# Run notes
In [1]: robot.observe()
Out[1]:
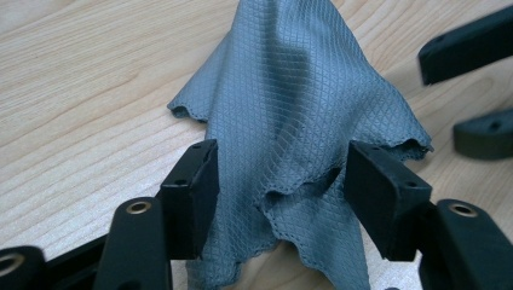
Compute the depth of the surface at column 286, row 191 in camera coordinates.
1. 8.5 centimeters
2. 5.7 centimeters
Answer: 1
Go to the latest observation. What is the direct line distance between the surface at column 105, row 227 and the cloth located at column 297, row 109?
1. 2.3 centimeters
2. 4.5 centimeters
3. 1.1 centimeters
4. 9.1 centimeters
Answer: 4
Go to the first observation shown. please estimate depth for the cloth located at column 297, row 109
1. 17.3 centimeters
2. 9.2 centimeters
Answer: 2
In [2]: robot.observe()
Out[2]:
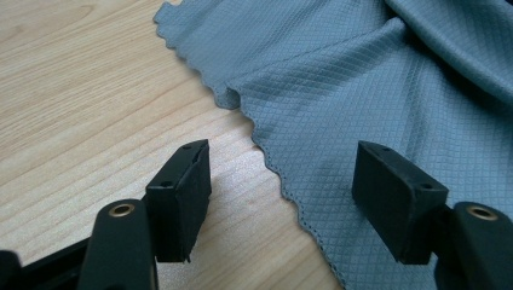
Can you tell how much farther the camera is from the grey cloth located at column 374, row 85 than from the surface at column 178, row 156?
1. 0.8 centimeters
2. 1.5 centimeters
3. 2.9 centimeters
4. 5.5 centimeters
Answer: 4
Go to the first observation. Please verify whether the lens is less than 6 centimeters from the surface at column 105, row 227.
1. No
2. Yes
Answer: 1
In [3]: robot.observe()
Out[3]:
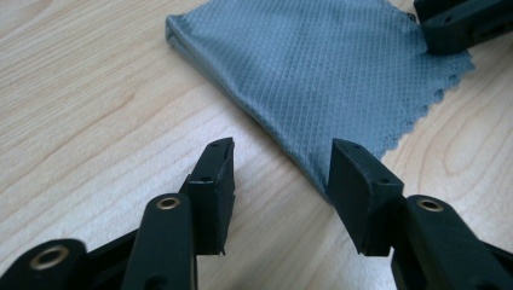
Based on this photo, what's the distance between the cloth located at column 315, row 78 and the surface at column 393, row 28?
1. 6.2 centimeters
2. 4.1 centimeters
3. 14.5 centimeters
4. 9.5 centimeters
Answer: 1
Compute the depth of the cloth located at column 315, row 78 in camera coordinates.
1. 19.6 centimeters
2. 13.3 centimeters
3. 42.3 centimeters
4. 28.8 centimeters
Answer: 2
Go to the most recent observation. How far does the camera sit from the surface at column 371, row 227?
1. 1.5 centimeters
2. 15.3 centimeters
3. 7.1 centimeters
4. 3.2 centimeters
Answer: 3
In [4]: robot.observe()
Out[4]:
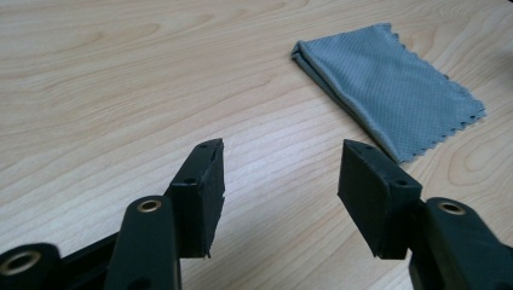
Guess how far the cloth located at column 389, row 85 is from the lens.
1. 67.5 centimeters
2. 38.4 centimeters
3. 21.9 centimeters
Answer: 3
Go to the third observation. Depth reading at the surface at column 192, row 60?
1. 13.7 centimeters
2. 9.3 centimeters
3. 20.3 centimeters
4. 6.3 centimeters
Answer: 1
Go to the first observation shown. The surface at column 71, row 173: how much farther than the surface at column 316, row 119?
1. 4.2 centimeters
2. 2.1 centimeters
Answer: 2
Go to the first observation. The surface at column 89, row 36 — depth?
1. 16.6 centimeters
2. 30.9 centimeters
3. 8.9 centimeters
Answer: 1
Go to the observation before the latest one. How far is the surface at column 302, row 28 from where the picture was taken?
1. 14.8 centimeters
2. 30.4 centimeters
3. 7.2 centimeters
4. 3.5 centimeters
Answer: 1
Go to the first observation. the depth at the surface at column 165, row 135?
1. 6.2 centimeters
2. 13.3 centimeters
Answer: 2
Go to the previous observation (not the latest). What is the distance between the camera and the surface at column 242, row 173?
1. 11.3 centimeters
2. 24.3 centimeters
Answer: 1
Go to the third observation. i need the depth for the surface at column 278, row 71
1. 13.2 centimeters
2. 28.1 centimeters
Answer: 1
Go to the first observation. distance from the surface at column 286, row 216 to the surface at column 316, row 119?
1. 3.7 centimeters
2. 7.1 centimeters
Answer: 1
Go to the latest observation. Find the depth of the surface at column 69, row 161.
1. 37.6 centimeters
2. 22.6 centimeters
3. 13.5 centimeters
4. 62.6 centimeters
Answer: 3
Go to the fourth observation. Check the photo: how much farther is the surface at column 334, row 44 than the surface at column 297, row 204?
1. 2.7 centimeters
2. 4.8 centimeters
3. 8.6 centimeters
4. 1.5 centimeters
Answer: 3
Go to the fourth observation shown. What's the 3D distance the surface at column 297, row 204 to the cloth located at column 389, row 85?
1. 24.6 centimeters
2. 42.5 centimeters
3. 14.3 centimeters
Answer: 3
